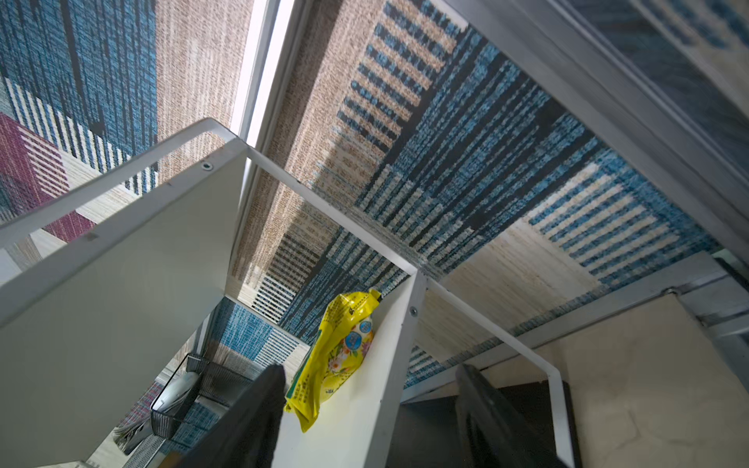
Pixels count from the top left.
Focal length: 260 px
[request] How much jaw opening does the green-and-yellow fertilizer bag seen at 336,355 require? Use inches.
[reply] Roughly 1.6 in.
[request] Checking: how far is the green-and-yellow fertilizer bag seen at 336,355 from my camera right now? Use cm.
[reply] It's 20.8 cm away.
